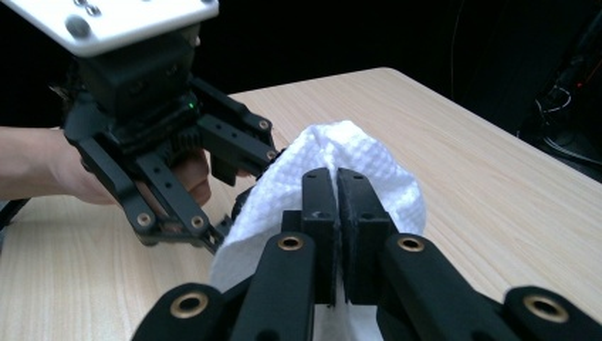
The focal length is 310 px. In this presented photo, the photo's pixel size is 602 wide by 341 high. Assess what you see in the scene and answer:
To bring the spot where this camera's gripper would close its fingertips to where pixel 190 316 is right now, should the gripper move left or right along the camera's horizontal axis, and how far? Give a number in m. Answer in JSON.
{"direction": "left", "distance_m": 0.027}

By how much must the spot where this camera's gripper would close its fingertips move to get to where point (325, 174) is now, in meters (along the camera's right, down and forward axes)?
(-0.001, -0.005, -0.011)

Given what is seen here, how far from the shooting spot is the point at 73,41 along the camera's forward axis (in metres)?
0.103

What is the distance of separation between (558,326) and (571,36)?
5.332 ft

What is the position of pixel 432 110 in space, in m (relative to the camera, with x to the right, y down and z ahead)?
(0.209, -0.096, 0.489)

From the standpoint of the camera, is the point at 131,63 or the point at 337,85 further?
the point at 337,85

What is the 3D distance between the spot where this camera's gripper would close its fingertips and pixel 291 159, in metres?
0.016

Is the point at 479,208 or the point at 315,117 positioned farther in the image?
the point at 315,117

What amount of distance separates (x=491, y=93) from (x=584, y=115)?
0.558 meters

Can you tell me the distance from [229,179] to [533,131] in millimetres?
1829

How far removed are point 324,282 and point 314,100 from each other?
439 millimetres

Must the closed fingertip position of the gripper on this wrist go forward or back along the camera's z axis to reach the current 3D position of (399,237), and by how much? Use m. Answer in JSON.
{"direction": "back", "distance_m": 0.043}

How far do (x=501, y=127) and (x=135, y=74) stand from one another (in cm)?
169.9

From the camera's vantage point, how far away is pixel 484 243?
292mm

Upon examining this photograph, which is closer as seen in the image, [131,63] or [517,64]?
[131,63]

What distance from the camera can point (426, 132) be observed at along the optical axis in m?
0.436

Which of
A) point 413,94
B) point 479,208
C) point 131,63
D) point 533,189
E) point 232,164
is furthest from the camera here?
point 413,94

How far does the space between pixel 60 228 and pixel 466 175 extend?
1.411 feet

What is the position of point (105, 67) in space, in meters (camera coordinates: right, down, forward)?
(-0.078, -0.041, 0.123)

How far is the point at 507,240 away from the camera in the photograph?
0.973 feet

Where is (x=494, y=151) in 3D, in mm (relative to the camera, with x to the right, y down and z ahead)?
(260, -26, 411)

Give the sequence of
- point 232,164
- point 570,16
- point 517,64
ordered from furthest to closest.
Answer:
point 517,64 > point 570,16 > point 232,164

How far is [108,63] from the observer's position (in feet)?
0.406

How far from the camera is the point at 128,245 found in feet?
0.882

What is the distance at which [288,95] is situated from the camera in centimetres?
49.7

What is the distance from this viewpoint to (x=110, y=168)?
0.453 ft

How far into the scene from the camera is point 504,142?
0.429 m
